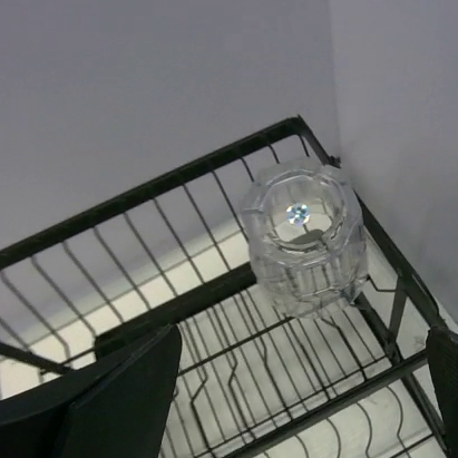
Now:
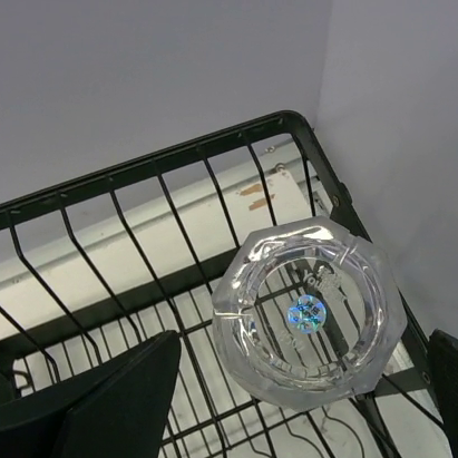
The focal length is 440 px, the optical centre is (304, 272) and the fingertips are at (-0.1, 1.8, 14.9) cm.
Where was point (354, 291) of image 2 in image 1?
[328, 199]
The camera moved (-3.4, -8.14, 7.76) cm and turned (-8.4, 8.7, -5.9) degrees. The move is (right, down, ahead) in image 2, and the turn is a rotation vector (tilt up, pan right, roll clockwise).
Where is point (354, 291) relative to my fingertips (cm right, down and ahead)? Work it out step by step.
Same point in image 1: (328, 199)
Lens distortion: small
Corrected for the turn = (328, 199) rotated by (8.4, -8.7, 5.9) degrees = (272, 130)
Shift in y = 130 - 291 = -161 px
Pixels from centre = 130 - 272 = -142 px
Depth = (focal length * move down - pixels from centre * move ahead) / shift = (440 * (-8.14) - (-142) * 7.76) / (-161) = (-3581.6 - (-1101.92)) / (-161) = -2479.68 / (-161) = 15.4 cm
Right of the camera = (x - centre x) * depth / focal length = (354 - 304) * 15.4 / 440 = 1.8 cm
Down from the camera = (y - centre y) * depth / focal length = (291 - 272) * 15.4 / 440 = 0.7 cm
From the fingertips = (right, down, depth) - fingertips = (1.8, 0.7, 15.4) - (-0.1, 1.8, 14.9) = (1.9, -1.1, 0.5) cm
Between the fingers? maybe
